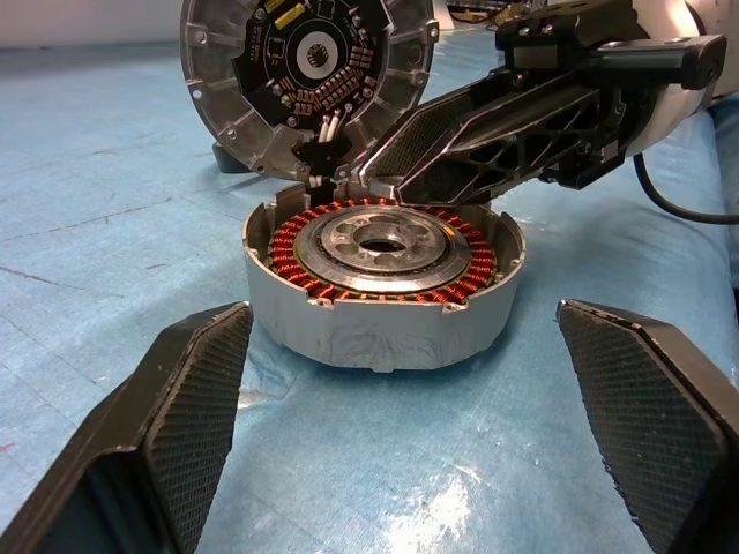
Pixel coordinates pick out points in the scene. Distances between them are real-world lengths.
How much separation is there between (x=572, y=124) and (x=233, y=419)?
120mm

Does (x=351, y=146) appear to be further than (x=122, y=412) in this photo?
Yes

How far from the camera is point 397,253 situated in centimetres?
14.3

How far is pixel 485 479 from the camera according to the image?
0.364 ft

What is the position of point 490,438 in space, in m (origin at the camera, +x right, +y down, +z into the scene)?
(0.032, 0.041, 0.121)

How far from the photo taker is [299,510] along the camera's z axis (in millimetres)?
101

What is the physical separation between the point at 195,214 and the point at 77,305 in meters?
0.074

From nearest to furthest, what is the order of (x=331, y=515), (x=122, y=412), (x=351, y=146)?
(x=122, y=412), (x=331, y=515), (x=351, y=146)

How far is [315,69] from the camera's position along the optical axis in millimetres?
155

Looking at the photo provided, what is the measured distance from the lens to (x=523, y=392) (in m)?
0.134

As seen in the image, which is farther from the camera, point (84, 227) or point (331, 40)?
point (84, 227)

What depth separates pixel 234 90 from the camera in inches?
5.71

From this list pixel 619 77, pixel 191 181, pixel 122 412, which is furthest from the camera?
pixel 191 181

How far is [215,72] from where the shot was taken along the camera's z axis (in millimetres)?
138

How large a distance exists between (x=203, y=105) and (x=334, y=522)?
4.88 inches

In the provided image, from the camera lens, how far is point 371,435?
119mm

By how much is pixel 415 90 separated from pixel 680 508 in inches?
6.03

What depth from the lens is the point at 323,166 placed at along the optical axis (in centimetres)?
17.2

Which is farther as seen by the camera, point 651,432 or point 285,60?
point 285,60

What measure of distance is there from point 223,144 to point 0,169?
0.577 feet

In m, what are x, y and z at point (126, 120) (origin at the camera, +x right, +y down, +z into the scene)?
(-0.175, -0.118, 0.325)

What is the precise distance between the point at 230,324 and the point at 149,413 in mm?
30

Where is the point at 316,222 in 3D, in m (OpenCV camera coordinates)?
(-0.018, -0.021, 0.160)
